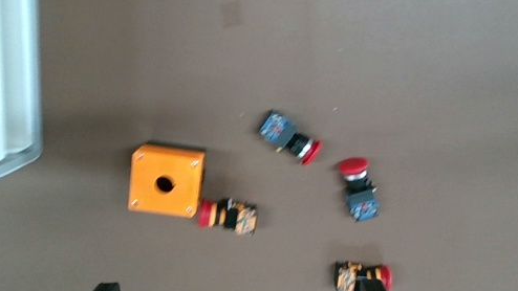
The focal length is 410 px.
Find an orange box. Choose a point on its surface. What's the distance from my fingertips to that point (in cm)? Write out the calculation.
Where the fingertips would meet: pixel (243, 289), depth ≈ 16.4 cm
Orange box: pixel (166, 174), depth ≈ 46.8 cm
Ahead = object depth - fingertip depth = 46.8 - 16.4 = 30.4 cm
Right of the fingertips ≈ -10.8 cm
Down from the fingertips ≈ -1.8 cm
Distance = √(ahead² + right² + down²) = √(30.4² + (-10.8)² + (-1.8)²) = 32.3 cm
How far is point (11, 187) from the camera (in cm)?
52.6
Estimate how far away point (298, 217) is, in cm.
55.2
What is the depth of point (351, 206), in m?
0.525
